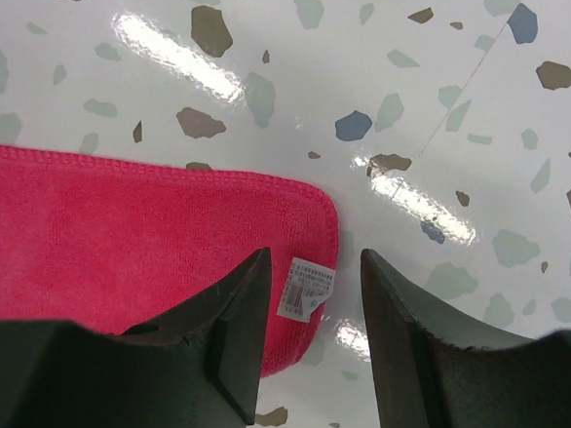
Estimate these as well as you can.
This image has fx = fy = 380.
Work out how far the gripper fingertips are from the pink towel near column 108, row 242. 95 mm
